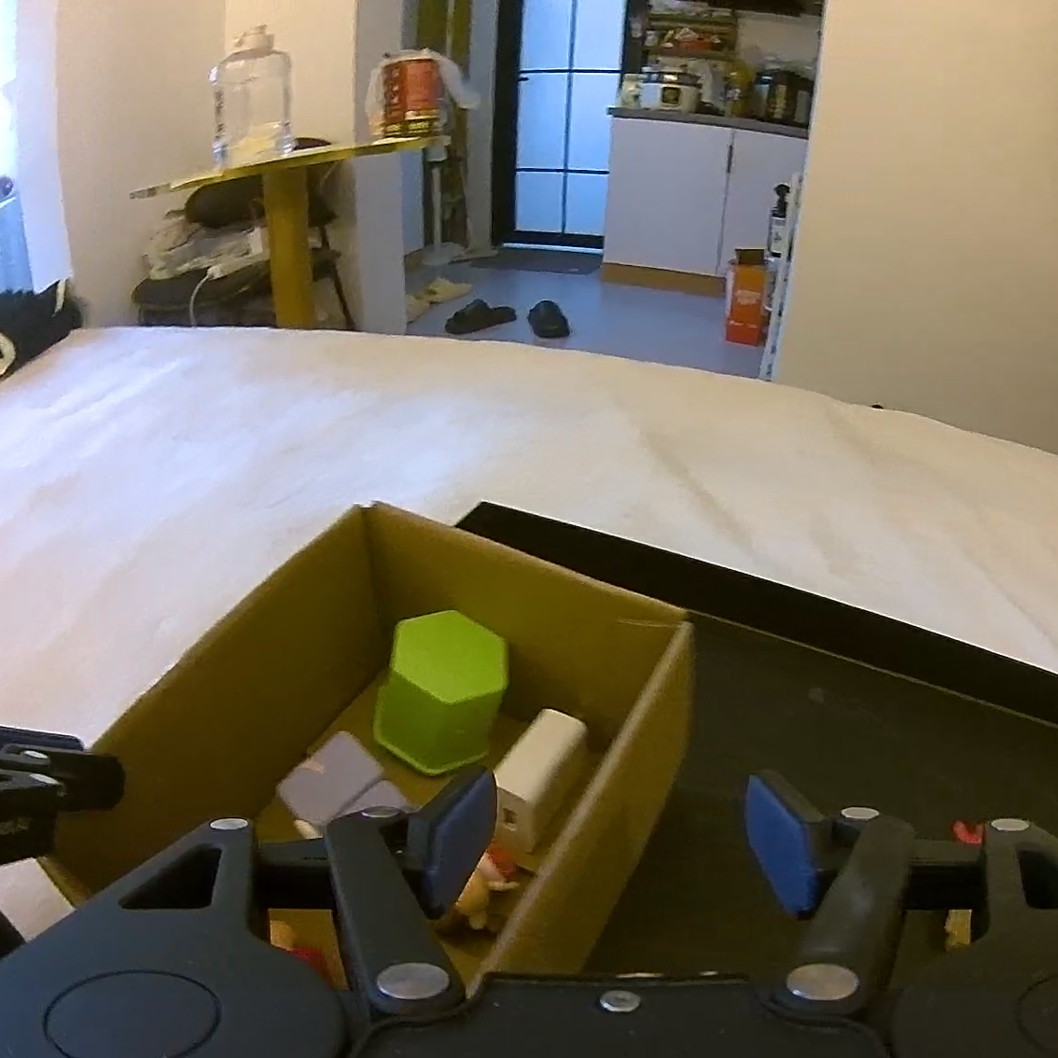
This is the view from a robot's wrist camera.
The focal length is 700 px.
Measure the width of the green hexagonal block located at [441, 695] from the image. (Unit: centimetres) 4.5 centimetres.
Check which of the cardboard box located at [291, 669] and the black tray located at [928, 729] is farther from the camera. The black tray.
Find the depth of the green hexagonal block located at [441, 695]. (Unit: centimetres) 25.6 centimetres.
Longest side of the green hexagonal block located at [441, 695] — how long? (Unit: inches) 2.7 inches.
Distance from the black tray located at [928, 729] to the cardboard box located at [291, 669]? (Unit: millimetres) 303 millimetres.
